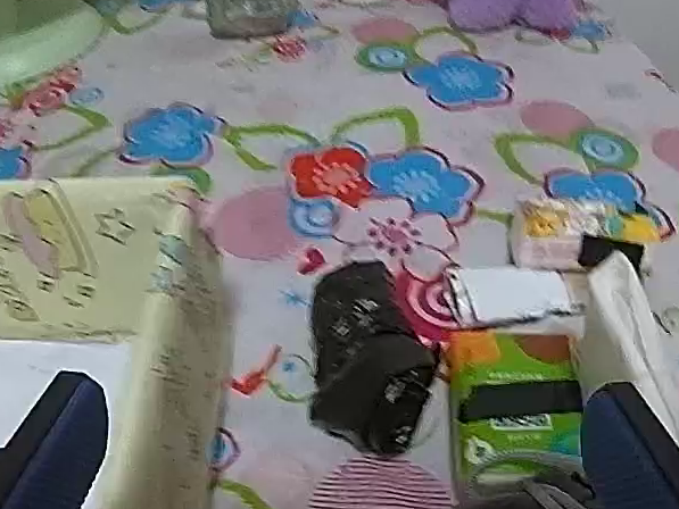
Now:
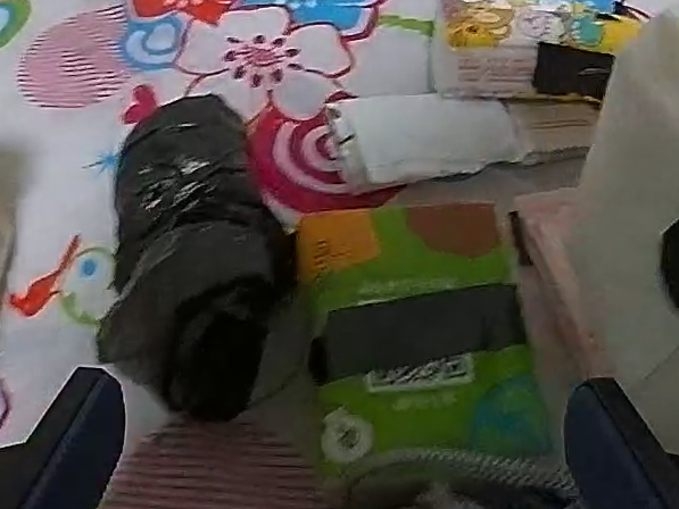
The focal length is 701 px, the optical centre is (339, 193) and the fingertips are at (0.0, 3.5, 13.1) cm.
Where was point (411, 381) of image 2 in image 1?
[516, 425]
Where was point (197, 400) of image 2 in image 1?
[384, 439]
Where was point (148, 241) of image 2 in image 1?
[349, 346]
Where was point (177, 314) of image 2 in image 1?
[386, 382]
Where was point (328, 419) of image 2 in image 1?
[468, 441]
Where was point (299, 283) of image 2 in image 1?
[454, 371]
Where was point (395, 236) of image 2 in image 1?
[508, 348]
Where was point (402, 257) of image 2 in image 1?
[513, 360]
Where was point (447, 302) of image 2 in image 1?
[538, 386]
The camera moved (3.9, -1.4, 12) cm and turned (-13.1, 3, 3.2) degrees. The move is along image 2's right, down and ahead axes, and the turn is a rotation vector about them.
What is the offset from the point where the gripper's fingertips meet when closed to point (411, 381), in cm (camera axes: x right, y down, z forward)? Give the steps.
Match in image 1: (516, 425)
Lens distortion: too large to triangulate
Estimated depth ≈ 14.7 cm
Right of the camera ≈ 1.5 cm
Down from the camera ≈ 4.1 cm
Offset = (right, down, depth) - fingertips = (1.5, 4.1, 14.7) - (0.0, 3.5, 13.1) = (1.5, 0.6, 1.6) cm
Between the fingers? maybe
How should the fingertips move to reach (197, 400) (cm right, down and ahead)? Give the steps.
Match in image 1: (384, 439)
Lens distortion: too large to triangulate
Estimated depth ≈ 14.9 cm
Right of the camera ≈ -3.2 cm
Down from the camera ≈ 4.6 cm
Offset = (right, down, depth) - fingertips = (-3.2, 4.6, 14.9) - (0.0, 3.5, 13.1) = (-3.2, 1.1, 1.8) cm
Between the fingers? no
